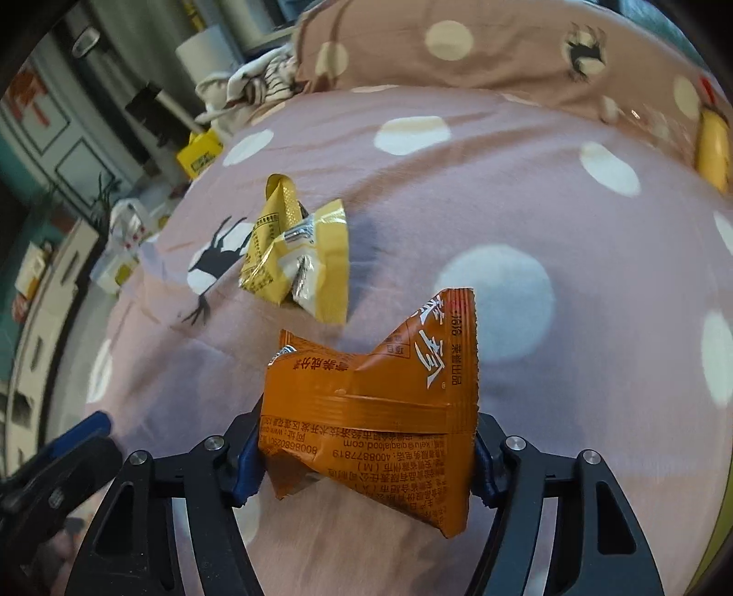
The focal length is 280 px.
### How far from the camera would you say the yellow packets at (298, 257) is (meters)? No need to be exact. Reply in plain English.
The estimated depth of the yellow packets at (298, 257) from the camera is 0.13 m.

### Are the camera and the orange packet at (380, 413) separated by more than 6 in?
No

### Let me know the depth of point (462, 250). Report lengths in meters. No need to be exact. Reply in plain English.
In this image, the depth of point (462, 250) is roughly 0.15 m.

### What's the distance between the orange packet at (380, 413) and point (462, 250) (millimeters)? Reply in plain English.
Measured point to point, the orange packet at (380, 413) and point (462, 250) are 114 mm apart.

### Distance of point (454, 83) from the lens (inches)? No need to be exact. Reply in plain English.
Point (454, 83) is at a depth of 11 in.

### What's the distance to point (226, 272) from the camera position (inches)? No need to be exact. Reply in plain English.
Looking through the camera, point (226, 272) is about 7 in away.

